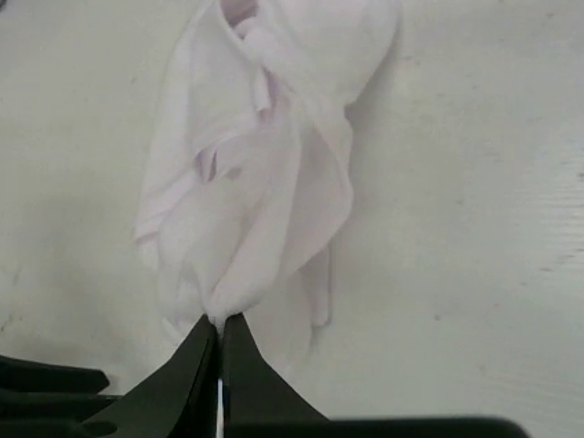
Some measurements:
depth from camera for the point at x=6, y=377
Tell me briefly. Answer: 33 centimeters.
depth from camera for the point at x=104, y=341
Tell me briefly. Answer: 40 centimeters.
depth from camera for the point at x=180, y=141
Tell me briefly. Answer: 39 centimeters.
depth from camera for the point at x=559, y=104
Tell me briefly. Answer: 29 centimeters.
